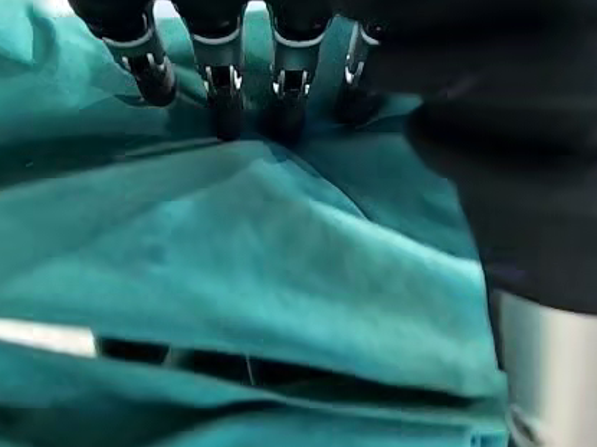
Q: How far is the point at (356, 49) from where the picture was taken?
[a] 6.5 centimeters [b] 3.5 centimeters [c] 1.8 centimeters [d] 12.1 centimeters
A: d
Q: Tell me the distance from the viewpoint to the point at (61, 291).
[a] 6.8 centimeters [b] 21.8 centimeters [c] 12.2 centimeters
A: c
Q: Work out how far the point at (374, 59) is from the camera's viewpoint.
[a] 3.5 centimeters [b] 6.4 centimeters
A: b
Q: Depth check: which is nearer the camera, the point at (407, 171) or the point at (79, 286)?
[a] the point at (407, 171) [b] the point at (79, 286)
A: b
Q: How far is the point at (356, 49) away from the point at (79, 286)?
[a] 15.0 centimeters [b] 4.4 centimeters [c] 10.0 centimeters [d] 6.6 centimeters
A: c
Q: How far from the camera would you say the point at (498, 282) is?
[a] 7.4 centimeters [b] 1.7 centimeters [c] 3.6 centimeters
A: a
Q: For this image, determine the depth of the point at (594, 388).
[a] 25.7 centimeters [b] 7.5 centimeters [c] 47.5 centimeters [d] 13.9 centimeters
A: b
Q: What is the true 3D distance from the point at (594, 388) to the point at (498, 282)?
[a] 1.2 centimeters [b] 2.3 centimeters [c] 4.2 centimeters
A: b
